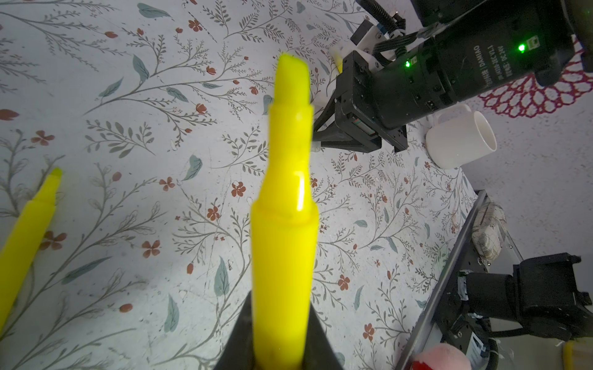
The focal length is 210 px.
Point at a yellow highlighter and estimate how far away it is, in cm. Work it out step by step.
Location: (285, 213)
Opposite edges: (251, 211), (318, 212)
Size in pixels = sqrt((318 - 251)**2 + (212 - 211)**2) = 67 px
Real size ~ 1.6 cm
Distance from the camera = focal length * real size / size in pixels = 210 * 1.6 / 67 = 5.0 cm
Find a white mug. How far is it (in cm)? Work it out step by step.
Location: (460, 140)
Opposite edges: (426, 148), (487, 122)
Size in pixels = sqrt((487 - 426)**2 + (148 - 122)**2) = 66 px
Real size ~ 13.3 cm
Distance from the camera = focal length * real size / size in pixels = 210 * 13.3 / 66 = 42.3 cm
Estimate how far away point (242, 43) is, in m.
0.27
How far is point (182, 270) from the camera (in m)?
0.17
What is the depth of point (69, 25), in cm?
18.6
